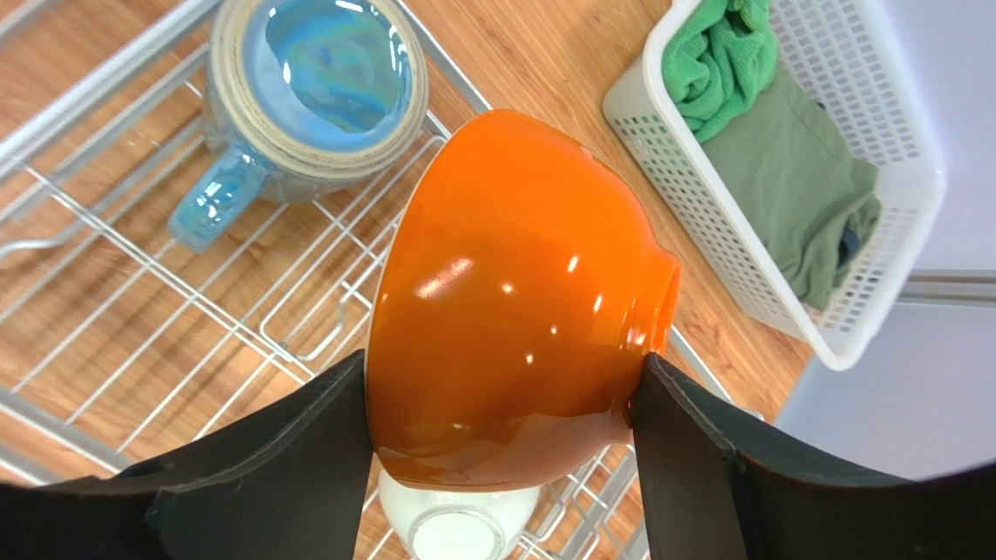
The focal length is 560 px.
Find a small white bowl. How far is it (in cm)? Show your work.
Location: (459, 529)
Endpoints: (388, 518), (520, 534)
Span in pixels = √((520 − 388)² + (534 − 518)²) = 133 px
Physical span ≈ 7.7 cm
Depth = focal length × physical span ÷ span in pixels = 560 × 7.7 ÷ 133 = 32.4 cm
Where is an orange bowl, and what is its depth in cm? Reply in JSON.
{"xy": [529, 288], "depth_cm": 12.0}
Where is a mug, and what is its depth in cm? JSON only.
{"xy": [317, 69], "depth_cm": 21.4}
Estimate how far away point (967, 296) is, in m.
0.625
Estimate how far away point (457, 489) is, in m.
0.148
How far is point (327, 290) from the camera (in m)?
0.374
